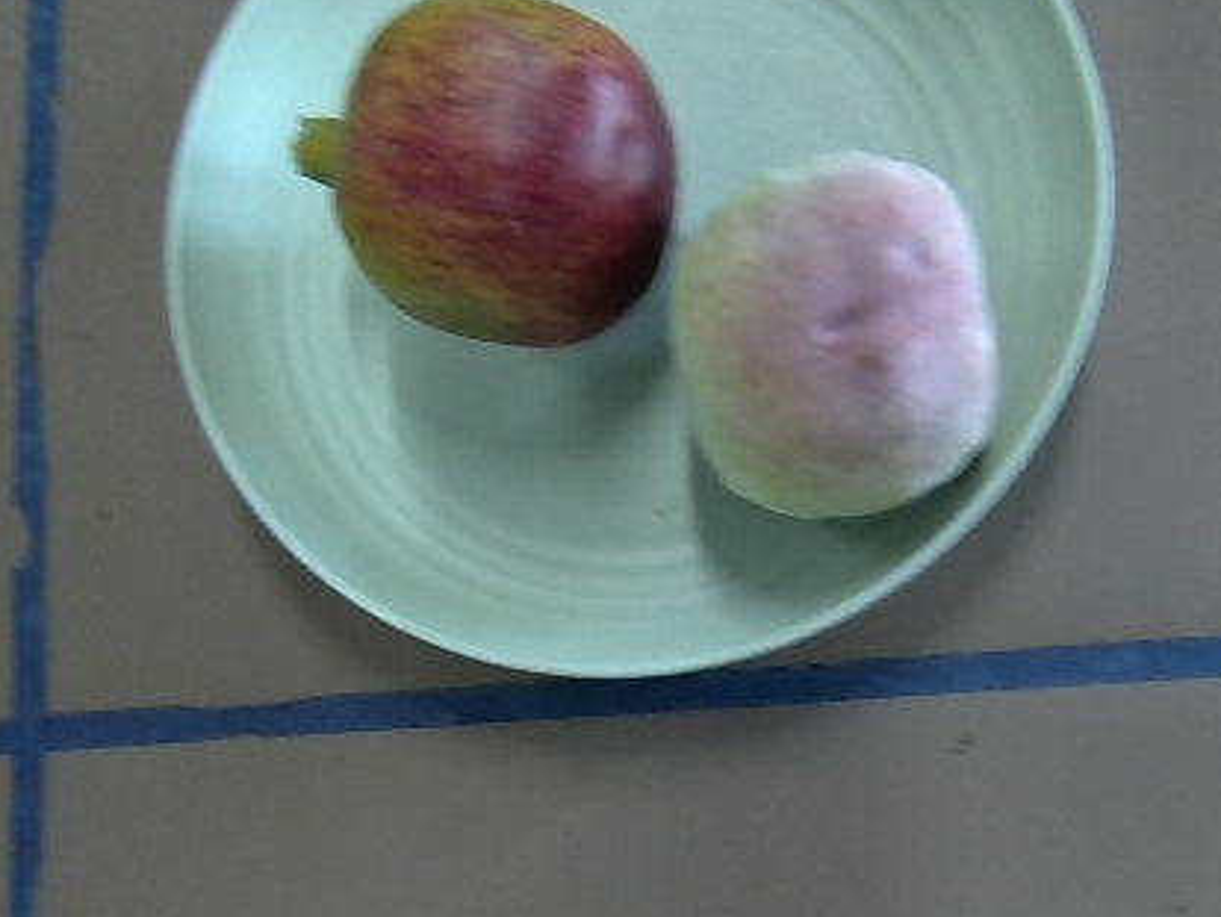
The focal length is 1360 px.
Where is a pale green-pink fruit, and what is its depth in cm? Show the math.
Pixel: (827, 314)
Opposite edges: (793, 169), (878, 510)
Apparent size = √((878 - 793)² + (510 - 169)²) = 351 px
Actual size ≈ 7.3 cm
Distance = focal length × actual size / apparent size = 1360 × 7.3 / 351 = 28.3 cm
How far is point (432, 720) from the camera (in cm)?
35.3
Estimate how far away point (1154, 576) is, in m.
0.34
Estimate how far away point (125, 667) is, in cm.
36.3
